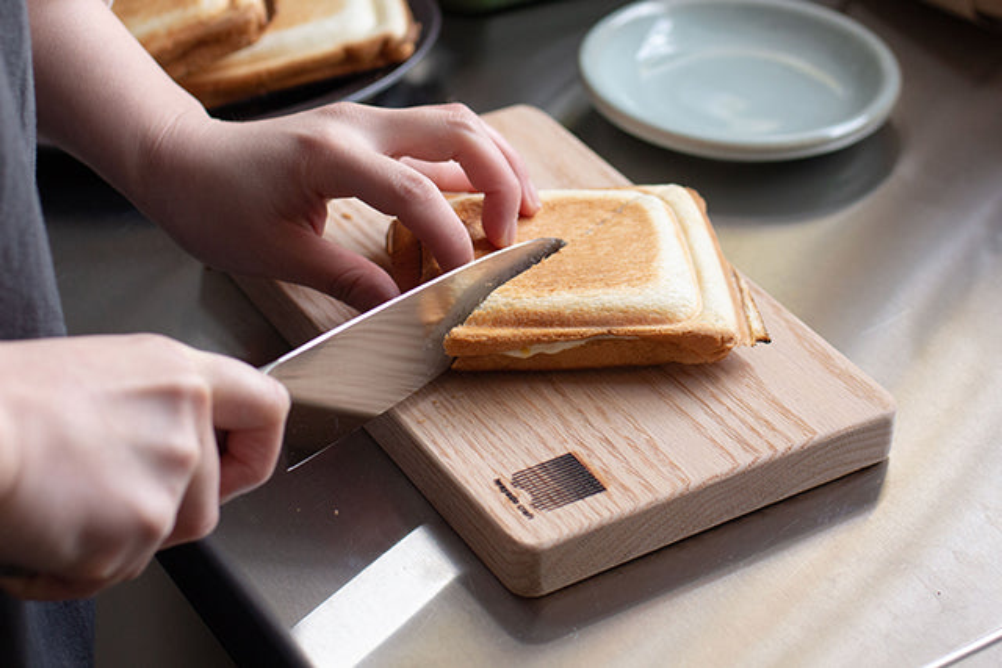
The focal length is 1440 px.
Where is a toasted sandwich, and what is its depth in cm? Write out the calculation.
Location: (600, 285)
Edges: (403, 288), (744, 285)
Size in pixels = sqrt((744 - 403)**2 + (288 - 285)**2) = 341 px
Real size ~ 12.0 cm
Distance = focal length * real size / size in pixels = 1440 * 12.0 / 341 = 50.7 cm
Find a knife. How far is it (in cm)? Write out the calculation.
Location: (384, 351)
Edges: (284, 441), (550, 238)
Size in pixels = sqrt((550 - 284)**2 + (441 - 238)**2) = 335 px
Real size ~ 11.0 cm
Distance = focal length * real size / size in pixels = 1440 * 11.0 / 335 = 47.3 cm
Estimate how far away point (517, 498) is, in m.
0.460
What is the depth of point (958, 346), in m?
0.554
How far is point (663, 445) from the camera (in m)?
0.477
